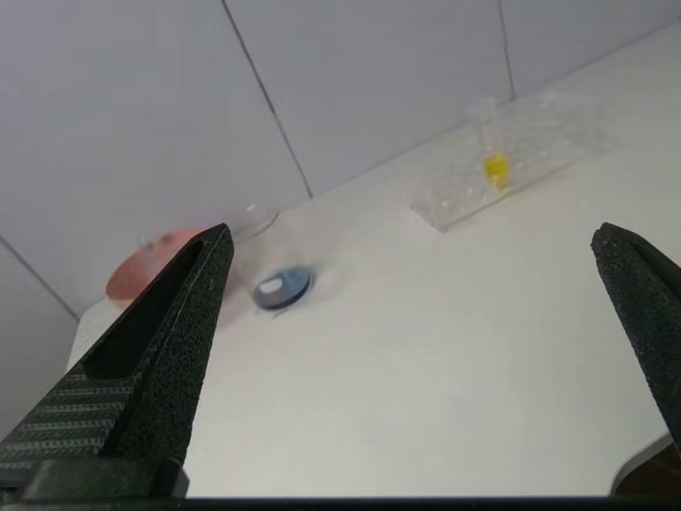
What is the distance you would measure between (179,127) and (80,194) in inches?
6.38

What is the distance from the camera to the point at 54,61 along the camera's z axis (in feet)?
1.857

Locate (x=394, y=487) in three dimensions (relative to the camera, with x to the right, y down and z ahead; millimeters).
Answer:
(39, 167, 326)

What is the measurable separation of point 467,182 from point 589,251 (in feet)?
0.650

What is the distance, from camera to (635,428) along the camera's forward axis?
0.964ft

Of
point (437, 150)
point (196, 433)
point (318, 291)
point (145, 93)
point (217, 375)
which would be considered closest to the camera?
point (196, 433)

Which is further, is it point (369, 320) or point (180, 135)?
point (180, 135)

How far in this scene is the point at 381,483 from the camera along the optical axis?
13.10 inches

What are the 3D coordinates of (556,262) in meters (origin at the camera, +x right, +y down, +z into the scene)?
(0.213, 0.007, 0.434)

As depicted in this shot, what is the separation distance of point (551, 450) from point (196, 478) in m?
0.287

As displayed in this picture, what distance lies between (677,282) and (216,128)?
25.49 inches

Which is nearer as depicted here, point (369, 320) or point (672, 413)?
point (672, 413)

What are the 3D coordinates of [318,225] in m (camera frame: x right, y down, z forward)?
(-0.030, -0.042, 0.648)

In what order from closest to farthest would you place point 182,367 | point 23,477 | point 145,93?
point 23,477
point 182,367
point 145,93

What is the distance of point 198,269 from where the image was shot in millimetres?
101

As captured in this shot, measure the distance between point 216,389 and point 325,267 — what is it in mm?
185

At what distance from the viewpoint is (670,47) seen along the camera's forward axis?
69.2cm

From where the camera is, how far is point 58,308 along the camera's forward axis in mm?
720

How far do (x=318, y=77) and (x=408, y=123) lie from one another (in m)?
0.168

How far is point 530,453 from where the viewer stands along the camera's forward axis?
1.011 ft

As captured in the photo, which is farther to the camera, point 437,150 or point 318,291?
point 437,150

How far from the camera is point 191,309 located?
3.76 inches

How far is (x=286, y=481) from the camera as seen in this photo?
1.192 ft
